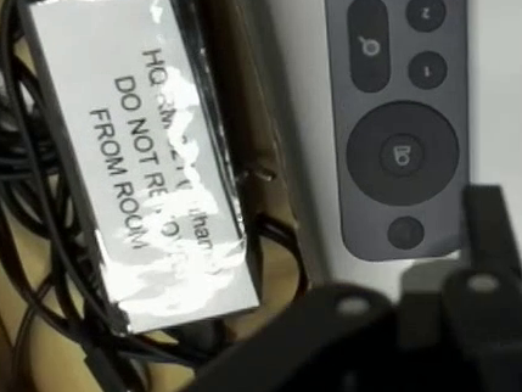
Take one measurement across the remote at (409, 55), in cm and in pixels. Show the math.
True size ≈ 4.6 cm
Endpoints: (329, 61), (468, 51)
Size in pixels = sqrt((468 - 329)^2 + (61 - 51)^2) = 139 px
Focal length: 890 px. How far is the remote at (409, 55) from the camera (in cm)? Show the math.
Depth = focal length * true size / size in pixels = 890 * 4.6 / 139 = 29.5 cm
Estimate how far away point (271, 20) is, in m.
0.291
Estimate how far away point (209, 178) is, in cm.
25.8
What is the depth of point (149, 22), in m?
0.241
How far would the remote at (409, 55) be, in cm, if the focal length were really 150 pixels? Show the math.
Depth = focal length * true size / size in pixels = 150 * 4.6 / 139 = 5.0 cm
